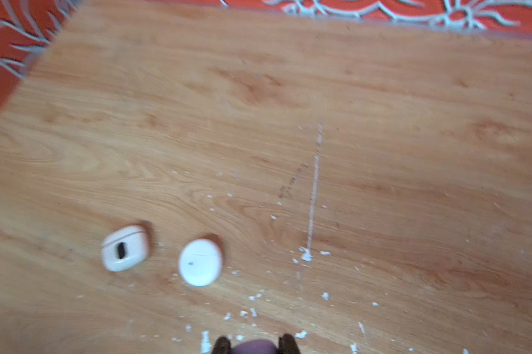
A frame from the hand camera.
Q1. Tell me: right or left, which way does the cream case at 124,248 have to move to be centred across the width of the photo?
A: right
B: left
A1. A: right

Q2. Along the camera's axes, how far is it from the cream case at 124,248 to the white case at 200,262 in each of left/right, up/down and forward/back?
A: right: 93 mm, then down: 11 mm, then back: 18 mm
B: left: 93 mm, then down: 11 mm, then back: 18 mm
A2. A: right: 93 mm, then down: 11 mm, then back: 18 mm

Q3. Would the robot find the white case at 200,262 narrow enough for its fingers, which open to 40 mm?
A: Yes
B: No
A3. B: No

